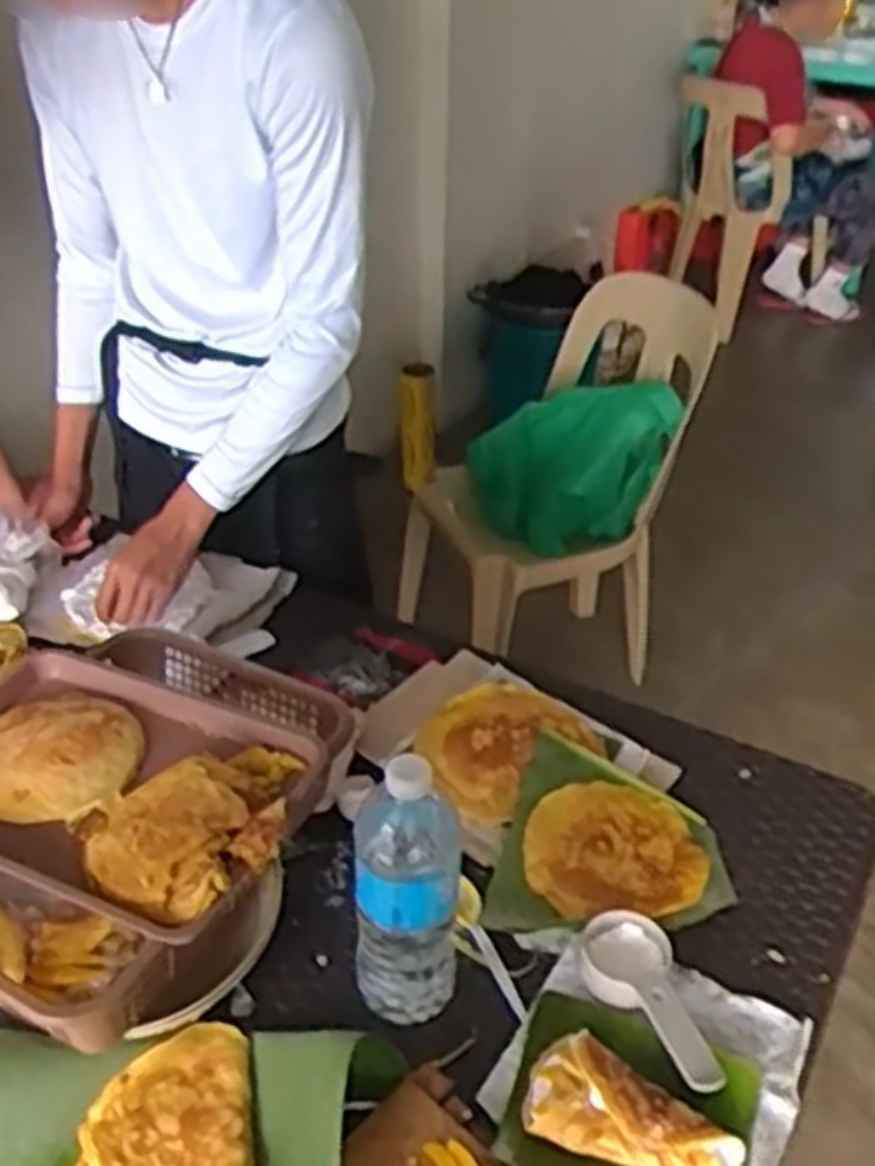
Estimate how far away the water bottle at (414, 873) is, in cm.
83.4
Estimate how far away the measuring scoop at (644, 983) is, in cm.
87.5
